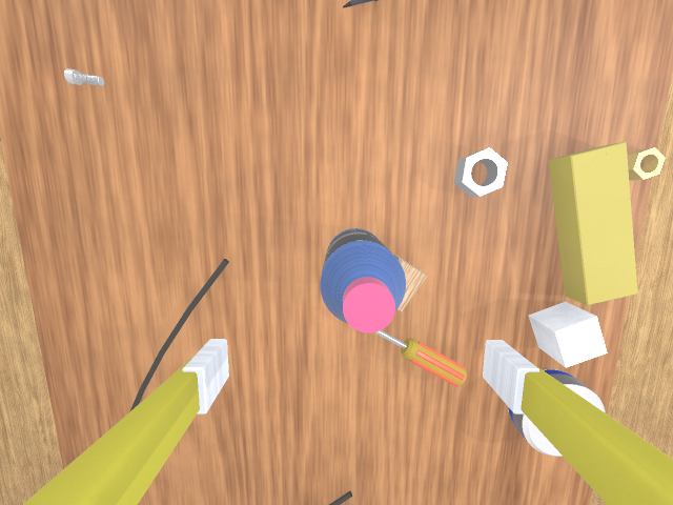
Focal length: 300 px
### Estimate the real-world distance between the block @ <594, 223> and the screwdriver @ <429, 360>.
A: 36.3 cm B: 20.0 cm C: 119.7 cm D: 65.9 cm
B

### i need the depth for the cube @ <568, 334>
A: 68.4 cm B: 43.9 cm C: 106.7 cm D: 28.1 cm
D

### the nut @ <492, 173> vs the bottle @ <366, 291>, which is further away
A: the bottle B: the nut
B

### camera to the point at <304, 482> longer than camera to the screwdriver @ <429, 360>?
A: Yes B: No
A

